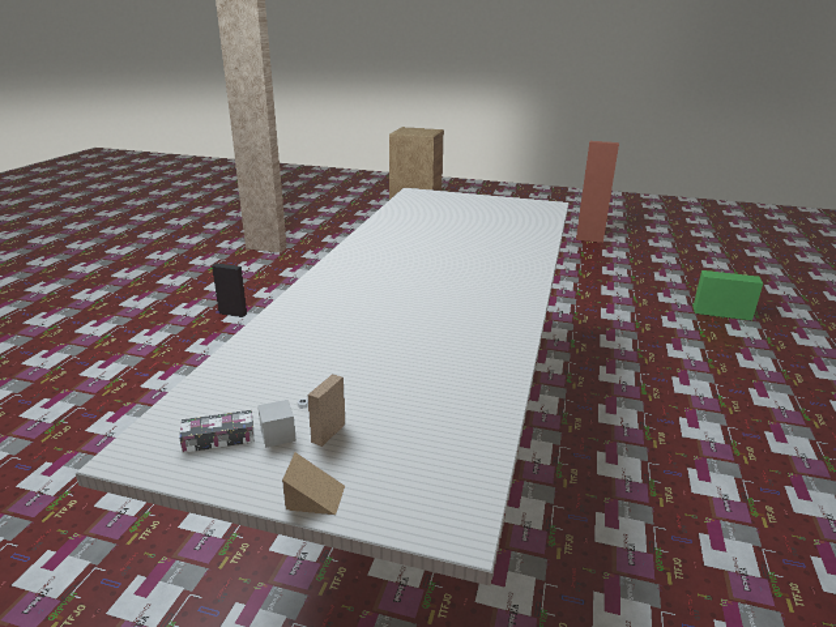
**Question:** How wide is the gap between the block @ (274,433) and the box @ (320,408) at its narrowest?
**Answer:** 2.8 cm.

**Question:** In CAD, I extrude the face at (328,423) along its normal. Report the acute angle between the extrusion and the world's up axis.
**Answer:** 90 deg.

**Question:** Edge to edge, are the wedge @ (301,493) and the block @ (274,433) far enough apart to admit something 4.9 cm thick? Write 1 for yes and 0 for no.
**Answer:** 1

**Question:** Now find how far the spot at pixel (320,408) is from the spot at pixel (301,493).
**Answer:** 16.1 cm.

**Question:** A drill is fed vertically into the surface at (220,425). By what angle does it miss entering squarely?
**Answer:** 2 deg.

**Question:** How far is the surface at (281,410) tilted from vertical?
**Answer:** 89 deg.

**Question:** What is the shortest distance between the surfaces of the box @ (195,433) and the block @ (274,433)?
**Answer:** 1.2 cm.

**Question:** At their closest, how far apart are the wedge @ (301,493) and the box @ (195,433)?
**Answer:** 13.4 cm.

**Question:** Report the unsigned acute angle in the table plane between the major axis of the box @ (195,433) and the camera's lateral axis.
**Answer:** 15 deg.

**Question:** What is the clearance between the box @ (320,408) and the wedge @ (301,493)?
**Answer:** 8.8 cm.

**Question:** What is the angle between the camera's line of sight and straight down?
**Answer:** 63 deg.

